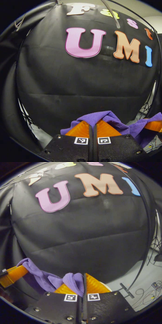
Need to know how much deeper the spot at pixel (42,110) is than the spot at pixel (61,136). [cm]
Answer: 39.7 centimetres
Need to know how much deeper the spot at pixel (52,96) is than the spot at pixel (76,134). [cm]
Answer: 39.3 centimetres
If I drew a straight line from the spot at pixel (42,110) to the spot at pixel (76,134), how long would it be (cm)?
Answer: 50.2 centimetres
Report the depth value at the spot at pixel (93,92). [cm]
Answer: 51.7 centimetres
